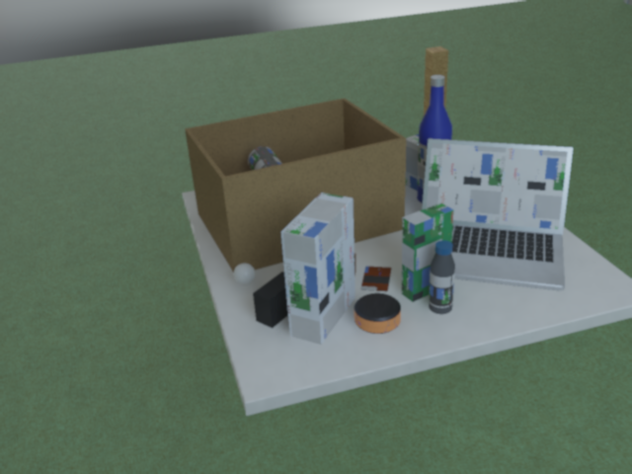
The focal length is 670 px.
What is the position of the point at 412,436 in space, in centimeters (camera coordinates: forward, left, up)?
(177.0, -25.5, -53.0)

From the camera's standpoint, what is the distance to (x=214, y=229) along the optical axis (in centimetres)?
146.7

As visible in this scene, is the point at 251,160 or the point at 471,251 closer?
the point at 471,251

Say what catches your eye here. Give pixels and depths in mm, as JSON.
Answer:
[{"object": "can", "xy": [377, 313], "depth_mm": 1188}, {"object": "box", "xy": [272, 301], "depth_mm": 1197}, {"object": "laptop", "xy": [503, 208], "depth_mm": 1459}, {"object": "card", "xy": [376, 278], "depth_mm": 1342}]

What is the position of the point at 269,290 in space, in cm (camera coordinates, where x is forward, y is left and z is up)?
(121.3, 8.5, -9.8)

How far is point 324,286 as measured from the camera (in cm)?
113.8

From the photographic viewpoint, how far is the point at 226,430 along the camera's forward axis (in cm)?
182.4

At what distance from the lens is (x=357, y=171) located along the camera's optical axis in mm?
1385

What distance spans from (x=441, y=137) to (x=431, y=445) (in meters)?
0.802

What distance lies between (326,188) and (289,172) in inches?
3.68

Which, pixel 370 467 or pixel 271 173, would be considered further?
pixel 370 467

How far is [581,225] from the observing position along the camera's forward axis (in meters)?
2.668

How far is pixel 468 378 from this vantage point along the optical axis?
1.949 m

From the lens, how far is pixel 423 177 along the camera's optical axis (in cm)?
157.6

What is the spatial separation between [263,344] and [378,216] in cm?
42.9

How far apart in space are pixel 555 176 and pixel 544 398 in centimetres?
74.2

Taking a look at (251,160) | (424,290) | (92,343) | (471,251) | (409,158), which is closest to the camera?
(424,290)

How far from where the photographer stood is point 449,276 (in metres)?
1.193
